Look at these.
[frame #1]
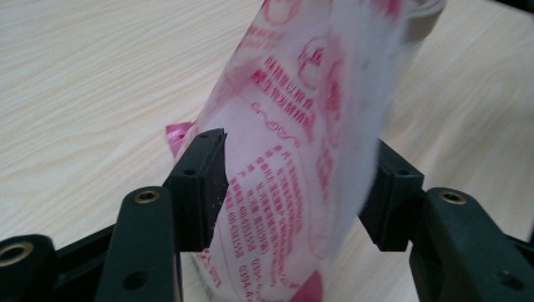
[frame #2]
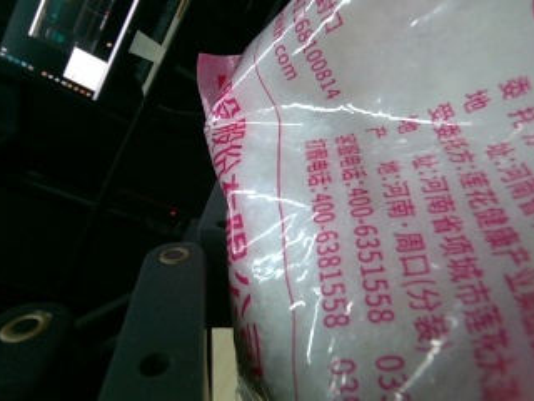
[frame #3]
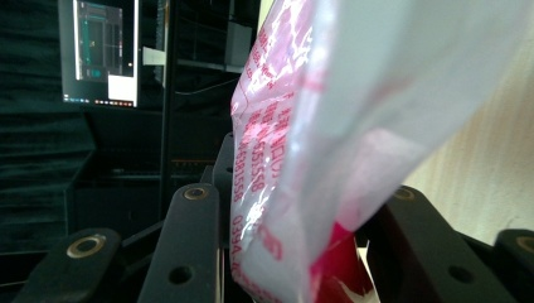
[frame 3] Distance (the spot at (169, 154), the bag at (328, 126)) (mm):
1162
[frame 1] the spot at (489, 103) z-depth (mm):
249
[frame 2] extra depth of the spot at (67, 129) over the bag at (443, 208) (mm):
1922
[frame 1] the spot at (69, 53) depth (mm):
254
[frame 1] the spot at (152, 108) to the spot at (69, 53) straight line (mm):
115
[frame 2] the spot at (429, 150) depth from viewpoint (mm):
75
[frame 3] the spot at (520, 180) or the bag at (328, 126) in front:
bag at (328, 126)
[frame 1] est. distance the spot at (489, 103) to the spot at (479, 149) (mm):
66
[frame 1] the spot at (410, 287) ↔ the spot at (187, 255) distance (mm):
124
